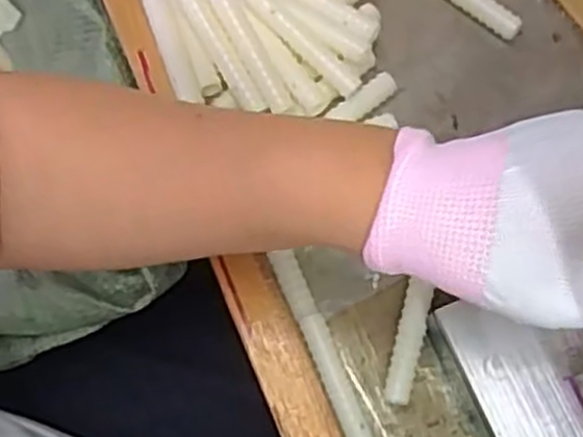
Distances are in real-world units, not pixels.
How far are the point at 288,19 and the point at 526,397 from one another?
0.788 ft

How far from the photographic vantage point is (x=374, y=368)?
0.43 metres

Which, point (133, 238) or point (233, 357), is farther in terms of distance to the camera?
point (233, 357)

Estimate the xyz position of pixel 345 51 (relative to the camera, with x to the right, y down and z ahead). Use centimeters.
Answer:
(3.0, -9.4, 46.7)

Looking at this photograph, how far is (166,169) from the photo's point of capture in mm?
339

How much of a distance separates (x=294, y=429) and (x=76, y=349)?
0.17 metres

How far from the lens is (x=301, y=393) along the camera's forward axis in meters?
0.41

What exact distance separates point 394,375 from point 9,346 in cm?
22.2

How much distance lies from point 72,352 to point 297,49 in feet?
0.74

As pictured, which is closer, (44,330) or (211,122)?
(211,122)

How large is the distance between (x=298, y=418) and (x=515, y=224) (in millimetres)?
179

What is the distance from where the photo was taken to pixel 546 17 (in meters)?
0.49

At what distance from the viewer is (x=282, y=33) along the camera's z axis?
0.47m

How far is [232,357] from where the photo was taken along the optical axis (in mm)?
507

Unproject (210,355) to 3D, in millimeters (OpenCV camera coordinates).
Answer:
(-49, 84, 509)

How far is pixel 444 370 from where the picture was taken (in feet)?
1.40

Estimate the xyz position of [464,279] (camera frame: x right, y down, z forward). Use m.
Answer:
(0.061, 0.022, 0.289)

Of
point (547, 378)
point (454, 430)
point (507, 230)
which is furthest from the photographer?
point (454, 430)

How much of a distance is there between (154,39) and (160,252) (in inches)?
6.43

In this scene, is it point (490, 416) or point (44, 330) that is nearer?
point (490, 416)

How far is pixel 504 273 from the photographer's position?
282 millimetres

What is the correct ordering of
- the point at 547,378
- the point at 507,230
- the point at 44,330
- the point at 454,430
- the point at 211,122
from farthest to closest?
the point at 44,330 > the point at 454,430 > the point at 547,378 > the point at 211,122 > the point at 507,230

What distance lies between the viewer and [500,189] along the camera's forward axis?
0.28m
